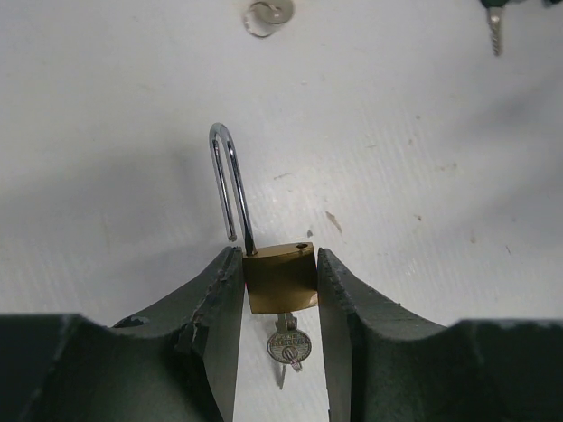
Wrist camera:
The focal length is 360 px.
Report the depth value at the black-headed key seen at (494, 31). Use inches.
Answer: 9.2 in
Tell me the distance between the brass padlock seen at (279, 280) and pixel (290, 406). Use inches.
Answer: 4.0 in
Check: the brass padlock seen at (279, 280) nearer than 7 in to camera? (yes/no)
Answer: yes
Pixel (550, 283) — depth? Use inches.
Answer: 9.7 in
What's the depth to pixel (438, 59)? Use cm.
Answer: 22.5 cm
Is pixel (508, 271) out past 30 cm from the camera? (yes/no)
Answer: no
